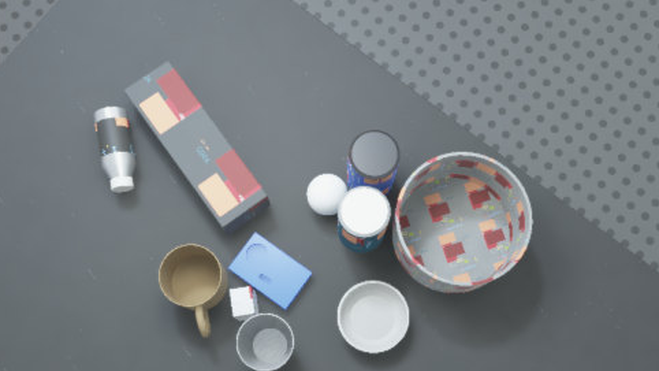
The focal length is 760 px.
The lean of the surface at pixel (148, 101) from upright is 90°.
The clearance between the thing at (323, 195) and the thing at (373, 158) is 0.006 m.
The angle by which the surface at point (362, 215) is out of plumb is 90°.
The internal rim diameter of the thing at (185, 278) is 0.080 m.
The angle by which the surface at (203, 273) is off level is 0°.
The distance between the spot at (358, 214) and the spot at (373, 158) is 0.076 m.
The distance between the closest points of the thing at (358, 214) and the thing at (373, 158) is 0.009 m.
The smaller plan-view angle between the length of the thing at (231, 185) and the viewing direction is 35°.
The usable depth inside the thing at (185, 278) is 0.069 m.
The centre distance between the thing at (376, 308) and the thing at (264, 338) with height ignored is 0.146 m.
